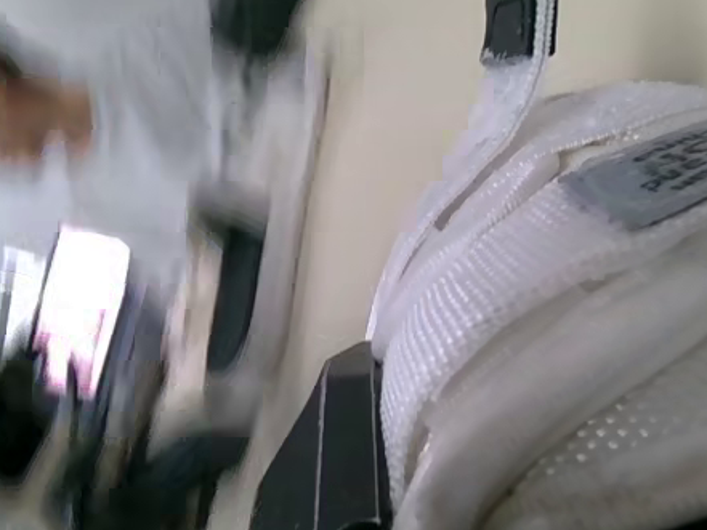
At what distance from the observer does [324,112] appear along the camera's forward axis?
0.47m

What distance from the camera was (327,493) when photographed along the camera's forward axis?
6.0 cm

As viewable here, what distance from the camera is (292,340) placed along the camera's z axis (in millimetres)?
372

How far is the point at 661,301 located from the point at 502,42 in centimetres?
6.7

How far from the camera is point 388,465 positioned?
0.06 meters

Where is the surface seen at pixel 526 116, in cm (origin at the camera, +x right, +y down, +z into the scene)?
(2.7, -2.3, 9.9)

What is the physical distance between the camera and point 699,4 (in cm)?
16.2

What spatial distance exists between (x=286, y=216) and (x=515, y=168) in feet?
1.11

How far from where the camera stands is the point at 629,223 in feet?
0.19

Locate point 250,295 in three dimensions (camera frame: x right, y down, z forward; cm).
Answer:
(-6.4, 2.0, 39.4)

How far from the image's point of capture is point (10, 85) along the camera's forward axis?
1.00 metres

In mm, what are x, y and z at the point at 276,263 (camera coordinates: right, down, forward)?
(-49, 0, 400)

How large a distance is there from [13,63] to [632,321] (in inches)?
45.29

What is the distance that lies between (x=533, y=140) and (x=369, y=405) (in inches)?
1.96

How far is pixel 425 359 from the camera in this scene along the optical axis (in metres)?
0.06

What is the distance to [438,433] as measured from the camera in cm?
5.7
